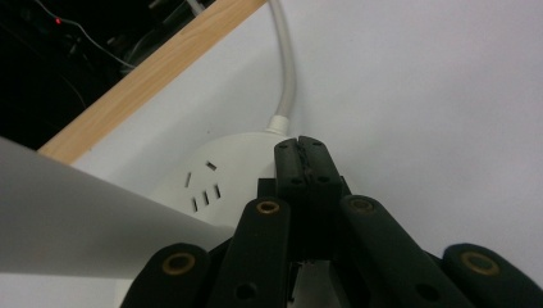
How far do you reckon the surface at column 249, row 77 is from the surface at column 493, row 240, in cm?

roughly 16.0 centimetres

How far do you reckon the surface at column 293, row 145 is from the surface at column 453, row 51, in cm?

roughly 10.3 centimetres

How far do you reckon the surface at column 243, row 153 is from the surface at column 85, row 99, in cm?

roughly 153.4 centimetres

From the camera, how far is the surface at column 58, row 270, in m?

roughly 0.060 metres

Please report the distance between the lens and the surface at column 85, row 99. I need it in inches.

roughly 53.0 inches

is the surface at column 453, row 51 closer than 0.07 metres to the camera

no

